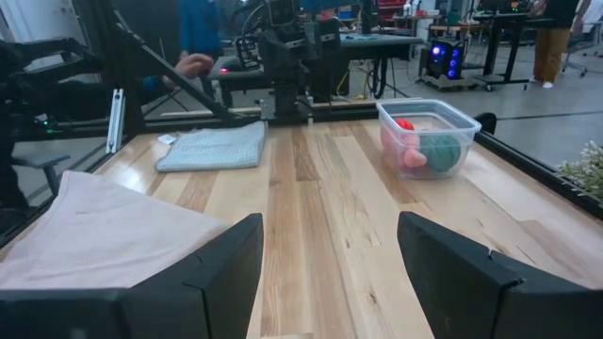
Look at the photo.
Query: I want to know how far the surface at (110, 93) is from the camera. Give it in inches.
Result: About 26.2 in.
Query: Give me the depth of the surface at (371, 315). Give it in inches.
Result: Approximately 10.2 in.
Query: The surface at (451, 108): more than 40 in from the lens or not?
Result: Nope.
